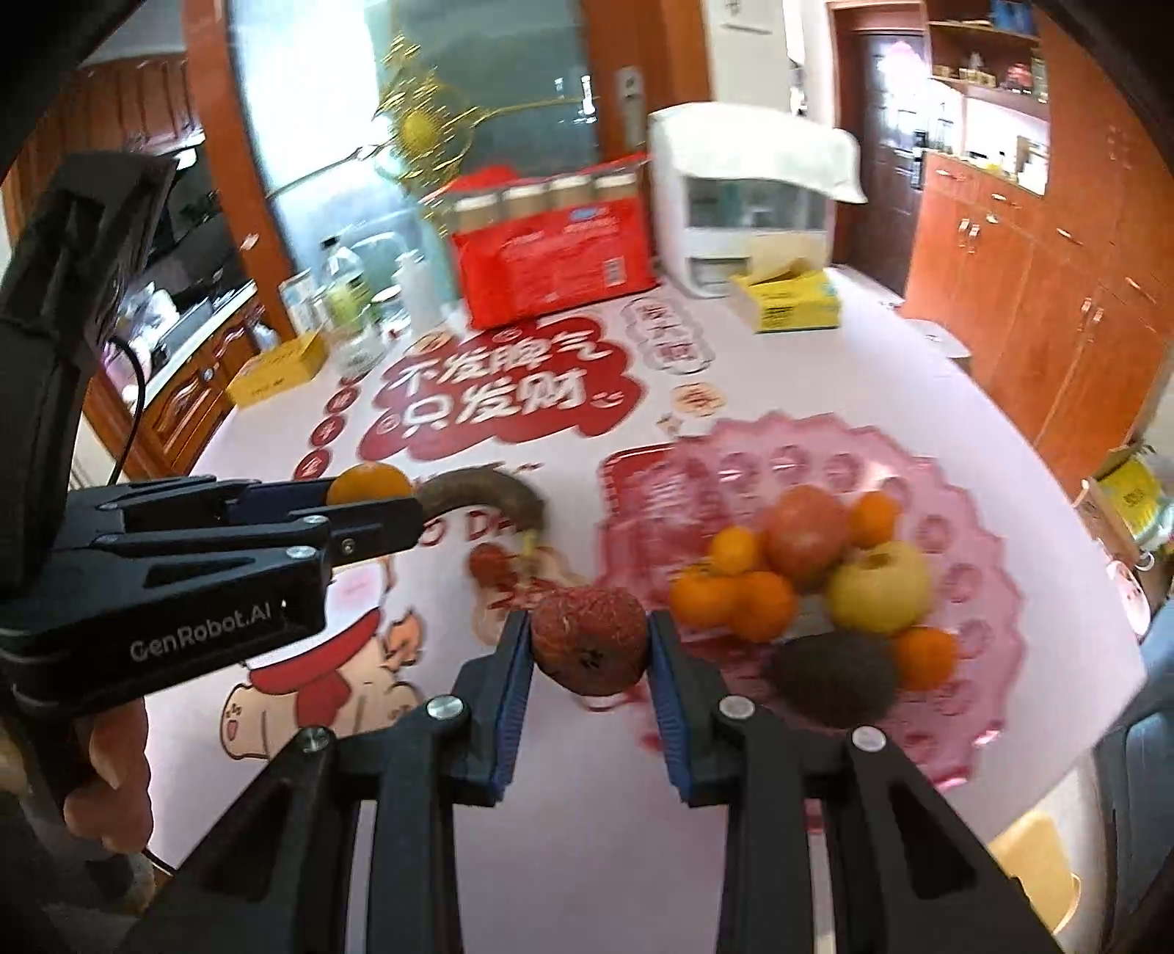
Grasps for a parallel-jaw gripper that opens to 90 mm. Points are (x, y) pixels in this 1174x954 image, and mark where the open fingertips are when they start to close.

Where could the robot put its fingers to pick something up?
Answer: [[482, 611], [496, 534]]

